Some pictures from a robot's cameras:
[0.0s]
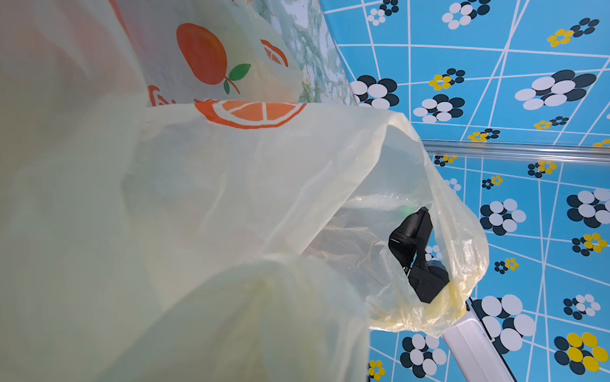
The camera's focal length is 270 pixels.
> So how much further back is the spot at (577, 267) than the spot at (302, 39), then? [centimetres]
About 16.6 centimeters.
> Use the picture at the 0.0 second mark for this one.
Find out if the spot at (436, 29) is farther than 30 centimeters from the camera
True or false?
True.
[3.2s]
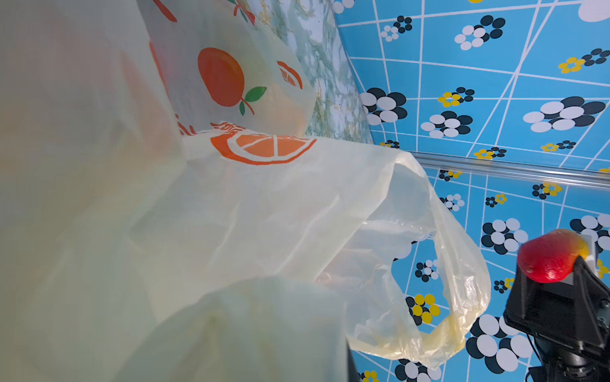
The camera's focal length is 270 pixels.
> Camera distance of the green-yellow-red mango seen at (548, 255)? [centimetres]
About 27.1 centimeters.
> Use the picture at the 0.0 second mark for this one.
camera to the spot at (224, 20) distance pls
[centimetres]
About 23.4 centimeters.
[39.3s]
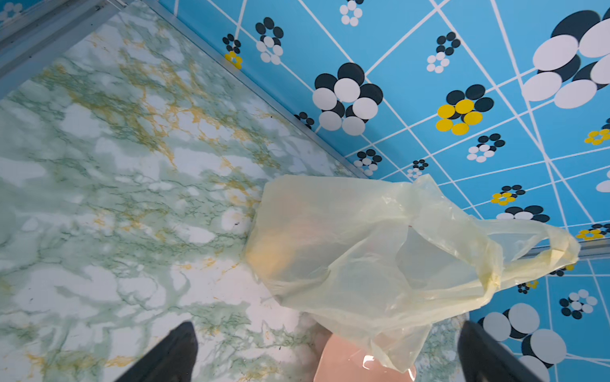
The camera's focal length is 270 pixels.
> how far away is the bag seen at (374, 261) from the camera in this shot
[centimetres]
About 30.5 centimeters.
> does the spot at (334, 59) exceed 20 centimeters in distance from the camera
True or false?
True.
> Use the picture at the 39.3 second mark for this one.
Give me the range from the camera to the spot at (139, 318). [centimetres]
About 36.9 centimeters.
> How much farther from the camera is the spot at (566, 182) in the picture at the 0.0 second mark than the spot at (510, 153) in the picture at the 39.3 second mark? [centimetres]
14.5 centimeters.
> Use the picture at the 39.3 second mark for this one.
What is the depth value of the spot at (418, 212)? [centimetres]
About 28.3 centimeters.
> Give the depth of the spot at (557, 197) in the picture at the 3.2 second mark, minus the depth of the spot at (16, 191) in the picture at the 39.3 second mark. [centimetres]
37.9 centimeters.
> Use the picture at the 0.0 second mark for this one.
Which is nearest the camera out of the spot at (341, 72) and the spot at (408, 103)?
The spot at (341, 72).
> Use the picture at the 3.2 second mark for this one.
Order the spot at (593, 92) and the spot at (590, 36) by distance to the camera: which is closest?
The spot at (590, 36).
